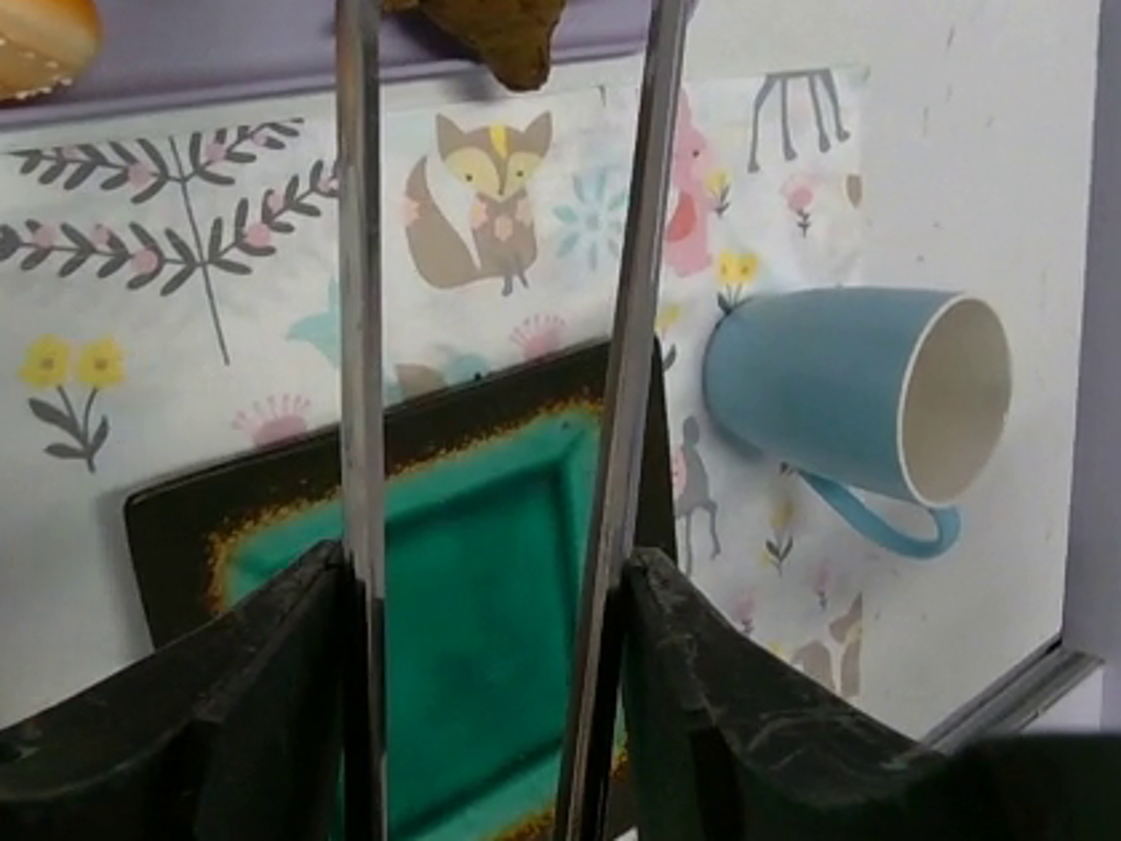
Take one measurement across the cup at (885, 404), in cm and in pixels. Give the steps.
True size ~ 12.3 cm
Edge pixels: (713, 331), (993, 450)
Apparent size = sqrt((993 - 713)**2 + (450 - 331)**2) = 304 px
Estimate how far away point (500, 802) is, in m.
0.41
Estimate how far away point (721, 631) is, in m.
0.11
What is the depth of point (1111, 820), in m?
0.03
